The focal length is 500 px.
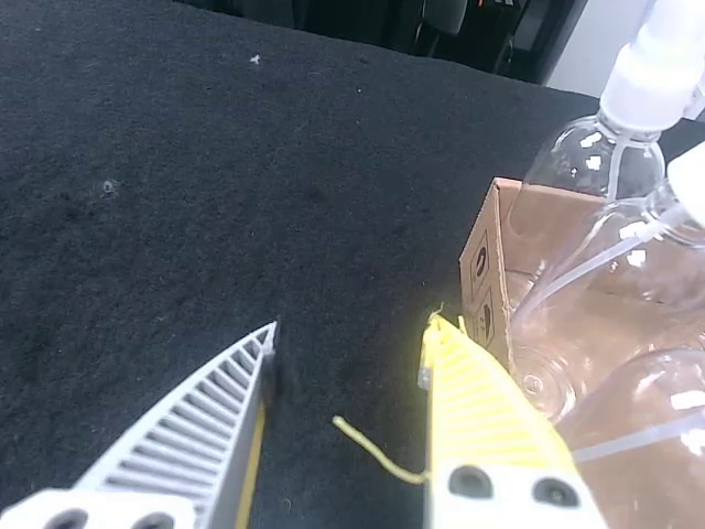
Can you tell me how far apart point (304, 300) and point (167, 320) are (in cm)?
6.0

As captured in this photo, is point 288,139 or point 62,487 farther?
point 288,139

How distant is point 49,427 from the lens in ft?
0.584

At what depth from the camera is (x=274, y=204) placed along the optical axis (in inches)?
10.76

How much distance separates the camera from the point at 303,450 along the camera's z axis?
0.184 meters

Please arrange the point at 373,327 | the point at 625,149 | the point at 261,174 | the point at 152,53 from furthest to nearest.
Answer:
the point at 152,53 → the point at 261,174 → the point at 373,327 → the point at 625,149

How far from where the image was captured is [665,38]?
126mm

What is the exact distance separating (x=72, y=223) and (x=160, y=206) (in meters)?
0.041

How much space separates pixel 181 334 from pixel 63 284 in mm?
59

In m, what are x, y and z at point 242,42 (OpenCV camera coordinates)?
(-0.076, -0.170, 0.395)

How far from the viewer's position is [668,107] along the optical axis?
0.136 meters

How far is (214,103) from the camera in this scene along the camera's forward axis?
13.13 inches

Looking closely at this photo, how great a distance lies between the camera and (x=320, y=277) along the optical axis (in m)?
0.242

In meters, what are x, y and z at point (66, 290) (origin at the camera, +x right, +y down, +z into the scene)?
(-0.119, 0.013, 0.219)

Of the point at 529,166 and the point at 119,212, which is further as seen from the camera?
the point at 529,166

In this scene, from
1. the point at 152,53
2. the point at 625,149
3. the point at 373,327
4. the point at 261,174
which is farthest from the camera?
the point at 152,53

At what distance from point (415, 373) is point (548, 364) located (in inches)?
2.28

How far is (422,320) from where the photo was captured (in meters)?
0.232

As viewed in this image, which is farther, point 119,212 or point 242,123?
point 242,123

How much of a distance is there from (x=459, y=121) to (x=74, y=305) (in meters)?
0.269

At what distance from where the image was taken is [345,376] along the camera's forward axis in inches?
8.14

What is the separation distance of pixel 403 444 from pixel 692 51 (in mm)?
153

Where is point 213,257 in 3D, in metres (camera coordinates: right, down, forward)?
(-0.061, -0.001, 0.242)
